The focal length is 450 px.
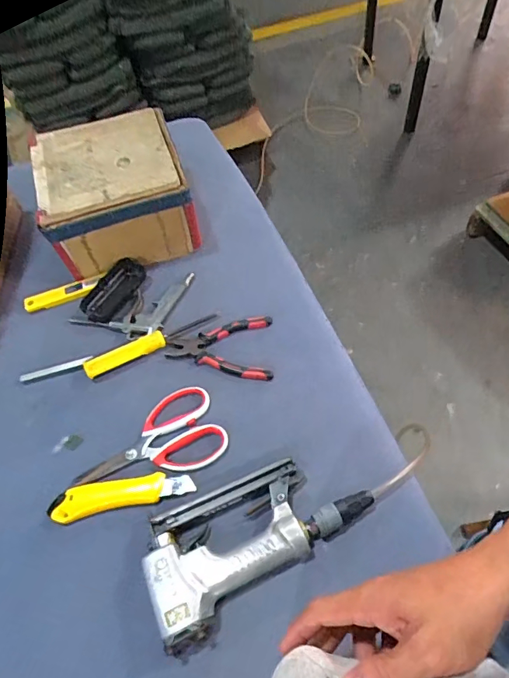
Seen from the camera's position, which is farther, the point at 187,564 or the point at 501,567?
the point at 187,564

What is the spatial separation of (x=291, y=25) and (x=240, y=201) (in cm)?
199.7

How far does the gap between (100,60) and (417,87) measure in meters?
1.332

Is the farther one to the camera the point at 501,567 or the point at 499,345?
the point at 499,345

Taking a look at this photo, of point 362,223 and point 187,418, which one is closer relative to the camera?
point 187,418

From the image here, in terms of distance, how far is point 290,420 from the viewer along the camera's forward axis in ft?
1.907

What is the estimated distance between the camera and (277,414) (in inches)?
23.01

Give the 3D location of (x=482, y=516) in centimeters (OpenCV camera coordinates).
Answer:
(59.8, 46.5, 119.2)

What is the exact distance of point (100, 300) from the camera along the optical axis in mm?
688

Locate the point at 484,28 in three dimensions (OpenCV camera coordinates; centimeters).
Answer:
(109.1, -147.0, 215.4)

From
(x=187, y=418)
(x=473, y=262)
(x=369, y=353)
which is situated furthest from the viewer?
(x=473, y=262)

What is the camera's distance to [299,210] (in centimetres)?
167.1

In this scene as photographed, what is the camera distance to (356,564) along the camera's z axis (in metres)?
0.494

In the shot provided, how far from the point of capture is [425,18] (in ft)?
4.866

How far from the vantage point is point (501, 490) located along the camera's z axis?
1233 millimetres

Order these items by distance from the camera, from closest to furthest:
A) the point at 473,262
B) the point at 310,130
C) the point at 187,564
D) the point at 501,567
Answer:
the point at 501,567 < the point at 187,564 < the point at 473,262 < the point at 310,130

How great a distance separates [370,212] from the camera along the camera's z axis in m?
1.659

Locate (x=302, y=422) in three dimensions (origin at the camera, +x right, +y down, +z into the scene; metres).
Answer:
(0.061, 0.107, 0.580)

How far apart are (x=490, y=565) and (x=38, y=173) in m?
0.726

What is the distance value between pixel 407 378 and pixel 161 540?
3.551 feet

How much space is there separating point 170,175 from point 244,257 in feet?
0.569

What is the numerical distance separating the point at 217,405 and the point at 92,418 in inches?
6.49

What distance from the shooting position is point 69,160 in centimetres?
69.4
